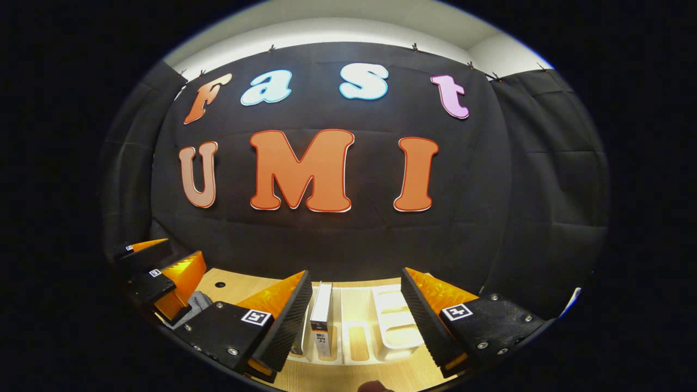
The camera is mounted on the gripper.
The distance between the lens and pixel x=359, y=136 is 51.7 cm.
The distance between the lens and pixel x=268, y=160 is 51.2 cm.
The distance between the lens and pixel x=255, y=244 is 60.1 cm.
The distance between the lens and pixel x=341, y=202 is 56.6 cm.
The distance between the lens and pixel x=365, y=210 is 58.2 cm.
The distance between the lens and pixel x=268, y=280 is 64.5 cm.
